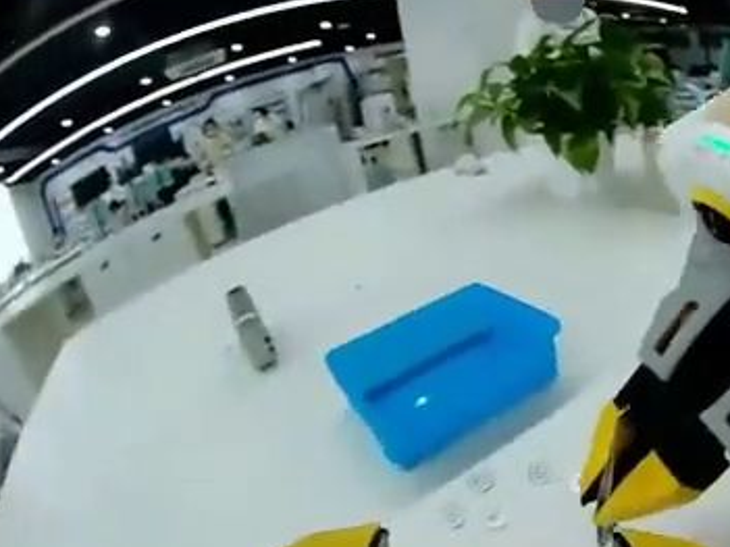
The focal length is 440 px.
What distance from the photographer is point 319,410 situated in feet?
1.314

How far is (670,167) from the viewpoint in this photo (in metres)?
0.100

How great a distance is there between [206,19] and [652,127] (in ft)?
14.916

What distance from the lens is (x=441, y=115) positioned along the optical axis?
3.349 metres

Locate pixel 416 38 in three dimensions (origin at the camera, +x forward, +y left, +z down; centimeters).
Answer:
(324.1, -29.4, -192.5)

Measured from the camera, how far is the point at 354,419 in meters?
0.375

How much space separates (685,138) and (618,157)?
103.5 centimetres

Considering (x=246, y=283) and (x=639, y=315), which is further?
(x=246, y=283)

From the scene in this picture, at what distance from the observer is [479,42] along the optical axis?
2776mm

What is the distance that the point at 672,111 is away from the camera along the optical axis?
1.917 feet

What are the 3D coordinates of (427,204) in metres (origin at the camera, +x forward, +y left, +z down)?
(0.913, -0.127, -0.144)

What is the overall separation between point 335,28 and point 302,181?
420.0 centimetres

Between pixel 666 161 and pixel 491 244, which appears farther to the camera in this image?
pixel 491 244

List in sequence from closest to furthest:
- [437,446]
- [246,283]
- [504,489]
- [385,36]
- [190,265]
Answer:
[504,489], [437,446], [246,283], [190,265], [385,36]

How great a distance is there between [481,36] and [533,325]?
3.020 metres

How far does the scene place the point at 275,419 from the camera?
1.347 feet

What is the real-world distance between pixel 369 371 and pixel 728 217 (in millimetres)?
337

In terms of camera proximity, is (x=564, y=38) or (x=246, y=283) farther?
(x=246, y=283)

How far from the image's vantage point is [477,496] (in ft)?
0.849

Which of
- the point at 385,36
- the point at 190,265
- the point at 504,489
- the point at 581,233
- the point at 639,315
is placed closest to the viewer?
the point at 504,489

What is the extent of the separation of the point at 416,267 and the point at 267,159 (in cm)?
120.8

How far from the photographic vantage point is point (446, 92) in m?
3.220

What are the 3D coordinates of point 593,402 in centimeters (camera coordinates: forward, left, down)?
(29.5, -17.3, 10.0)
